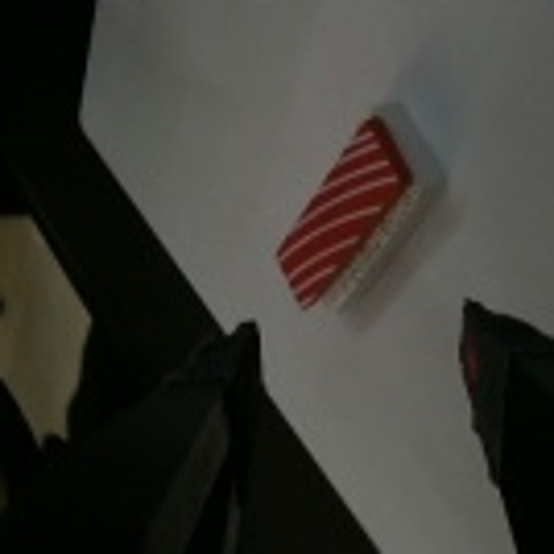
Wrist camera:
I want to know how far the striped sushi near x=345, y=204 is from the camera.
About 29.1 centimeters.

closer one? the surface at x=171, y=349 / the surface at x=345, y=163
The surface at x=345, y=163 sits closer.

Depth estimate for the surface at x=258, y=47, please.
Around 33.8 centimeters.

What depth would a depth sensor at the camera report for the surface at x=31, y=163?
I'd say 54.5 centimeters.

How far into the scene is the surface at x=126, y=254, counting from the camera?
Maybe 47.5 centimeters.

